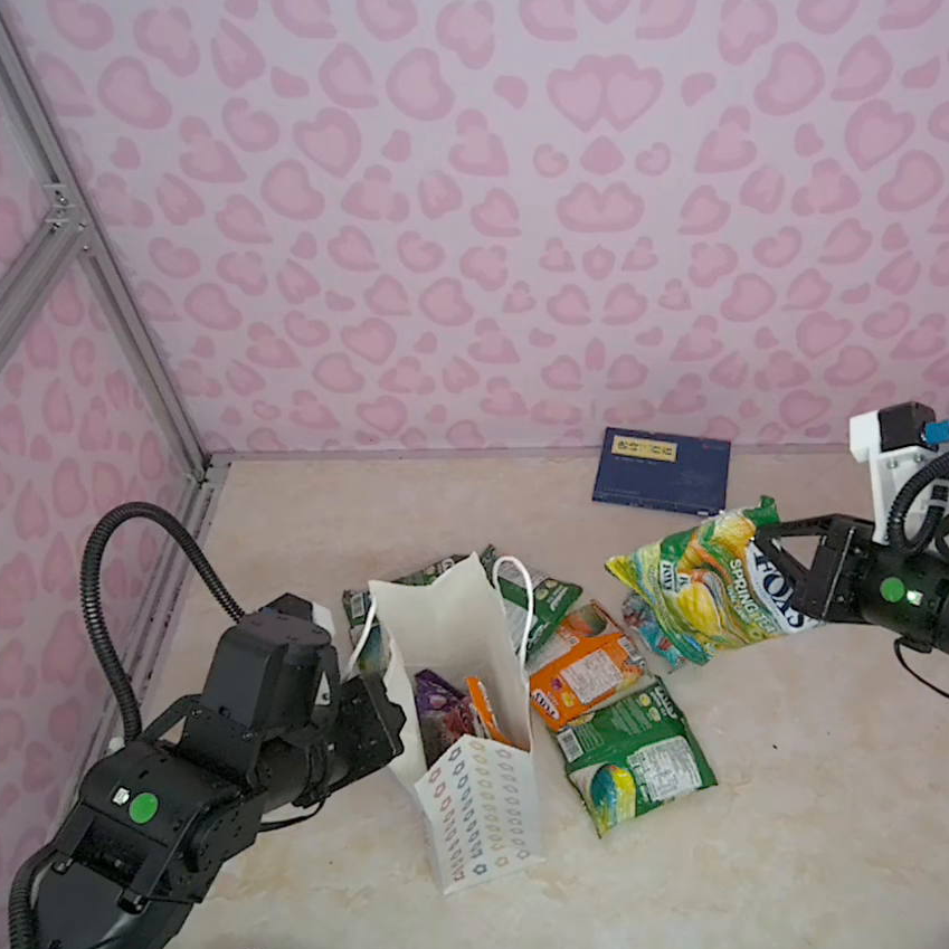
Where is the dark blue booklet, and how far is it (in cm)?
(666, 473), 120.6 cm
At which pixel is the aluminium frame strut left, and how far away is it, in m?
(53, 231), 0.902 m
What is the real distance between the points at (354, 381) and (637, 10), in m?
0.579
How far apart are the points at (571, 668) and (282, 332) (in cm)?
58.0
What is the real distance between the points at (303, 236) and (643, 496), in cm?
55.3
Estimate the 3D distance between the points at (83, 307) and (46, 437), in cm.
17.4
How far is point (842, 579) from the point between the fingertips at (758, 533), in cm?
10.9
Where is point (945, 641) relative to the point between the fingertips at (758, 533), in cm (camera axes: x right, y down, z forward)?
7.8, 6.2, -13.0
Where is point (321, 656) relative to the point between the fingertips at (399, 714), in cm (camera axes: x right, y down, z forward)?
-1.5, -7.7, -18.2
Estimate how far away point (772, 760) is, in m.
0.935
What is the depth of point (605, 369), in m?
1.153
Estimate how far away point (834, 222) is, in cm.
100.3
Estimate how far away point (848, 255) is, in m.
1.030
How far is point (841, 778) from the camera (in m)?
0.918
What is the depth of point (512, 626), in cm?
100.2
